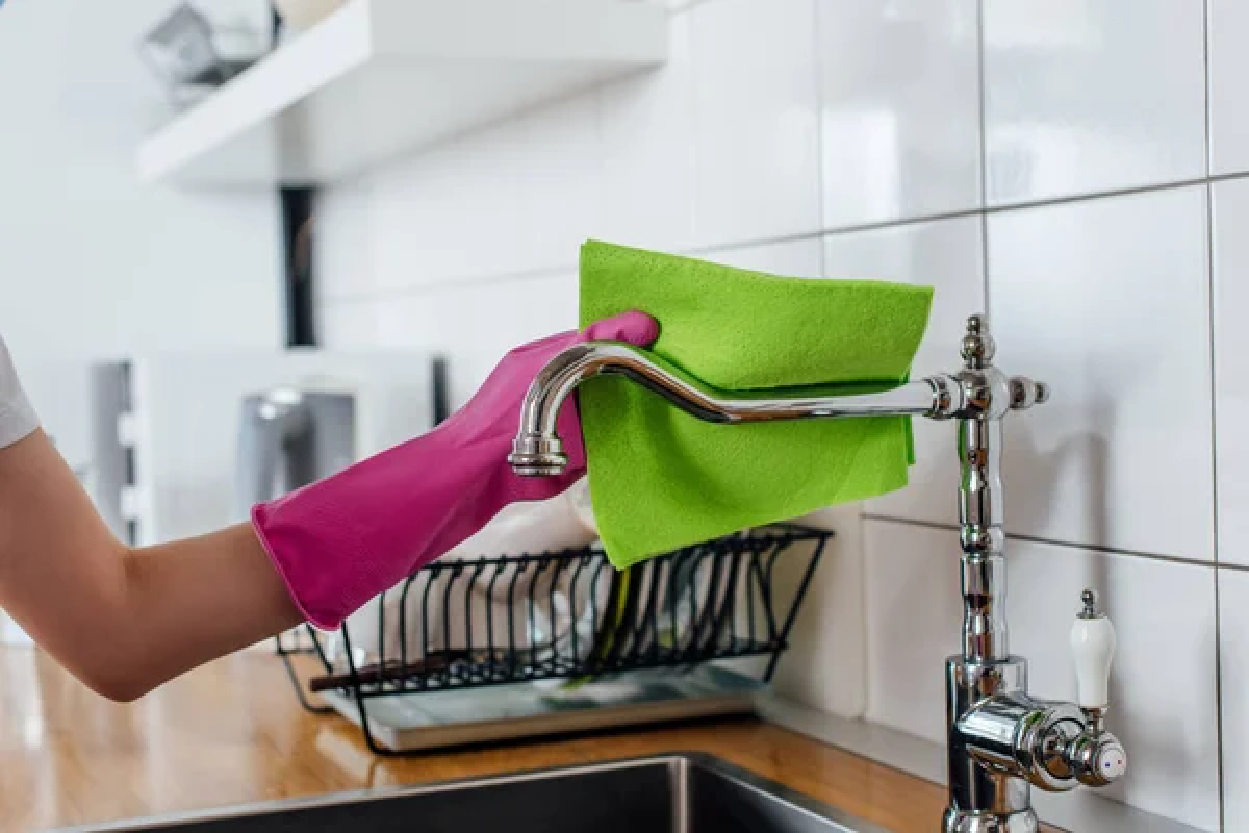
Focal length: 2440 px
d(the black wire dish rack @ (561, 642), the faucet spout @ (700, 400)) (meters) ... 0.50
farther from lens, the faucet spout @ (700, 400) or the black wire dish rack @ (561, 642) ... black wire dish rack
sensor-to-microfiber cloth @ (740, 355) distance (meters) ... 1.29
